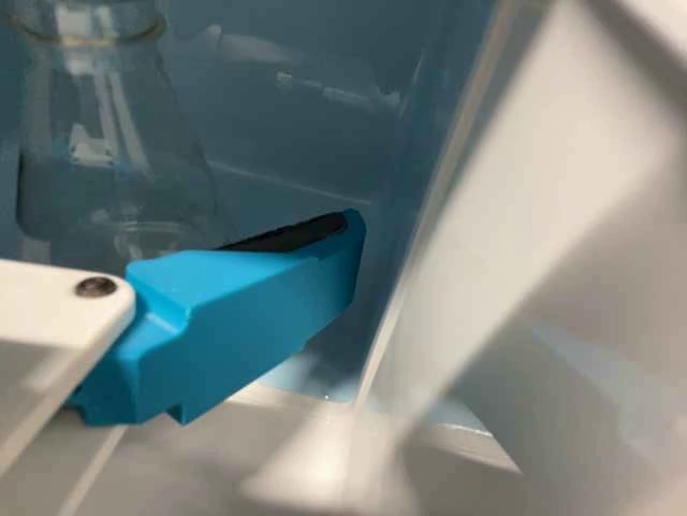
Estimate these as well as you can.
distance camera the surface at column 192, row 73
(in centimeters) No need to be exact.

23cm

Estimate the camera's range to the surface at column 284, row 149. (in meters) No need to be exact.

0.25m

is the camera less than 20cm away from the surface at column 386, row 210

No

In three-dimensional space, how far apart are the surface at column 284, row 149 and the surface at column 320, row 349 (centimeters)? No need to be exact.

12cm

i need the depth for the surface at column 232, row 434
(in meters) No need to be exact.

0.16m

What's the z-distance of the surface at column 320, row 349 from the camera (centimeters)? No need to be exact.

19cm

